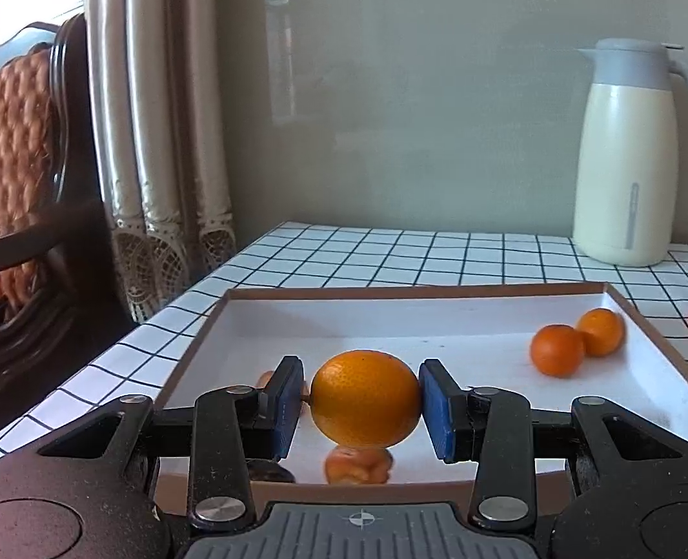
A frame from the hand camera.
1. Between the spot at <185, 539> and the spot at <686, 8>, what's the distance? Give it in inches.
roughly 30.0 inches
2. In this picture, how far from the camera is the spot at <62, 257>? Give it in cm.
roughly 68.8 centimeters
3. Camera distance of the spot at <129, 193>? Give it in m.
roughly 0.664 meters
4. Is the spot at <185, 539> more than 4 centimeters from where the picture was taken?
yes
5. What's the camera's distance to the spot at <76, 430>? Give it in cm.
roughly 8.0 centimeters
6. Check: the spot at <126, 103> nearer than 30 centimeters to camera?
no
